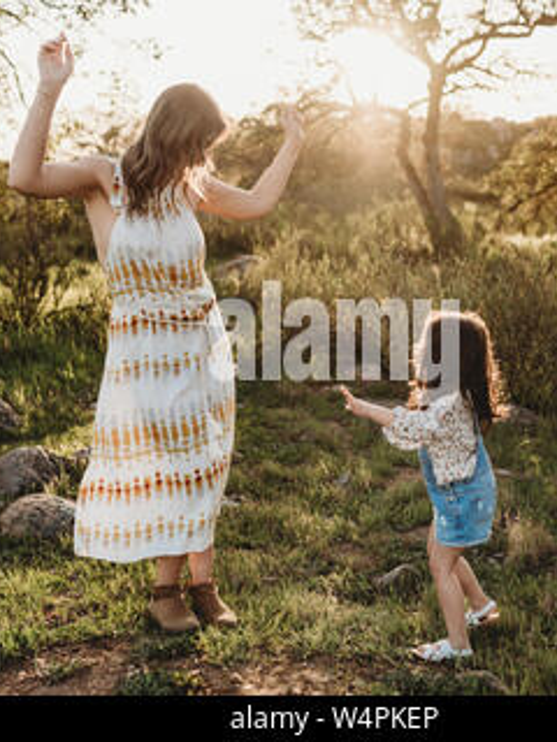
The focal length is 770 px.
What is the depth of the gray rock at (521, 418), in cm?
655.7
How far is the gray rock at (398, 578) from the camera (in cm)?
397.0
